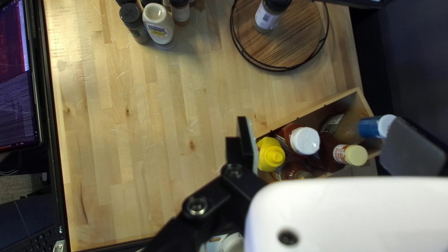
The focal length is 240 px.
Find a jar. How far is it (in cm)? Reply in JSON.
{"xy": [297, 137], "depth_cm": 45.6}
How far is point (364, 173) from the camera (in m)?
0.631
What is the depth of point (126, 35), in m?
0.597
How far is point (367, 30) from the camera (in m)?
0.813
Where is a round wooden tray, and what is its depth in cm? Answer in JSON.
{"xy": [279, 50], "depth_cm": 60.1}
